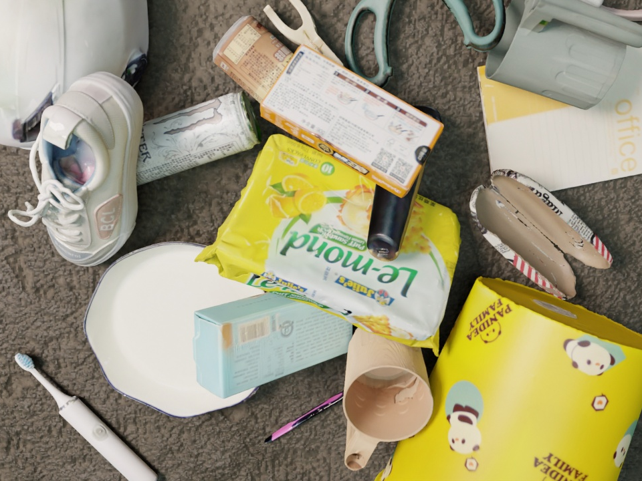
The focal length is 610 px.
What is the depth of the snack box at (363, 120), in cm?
55.8
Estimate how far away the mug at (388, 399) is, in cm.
62.2
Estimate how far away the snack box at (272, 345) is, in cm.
62.5
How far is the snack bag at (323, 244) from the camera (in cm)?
61.0
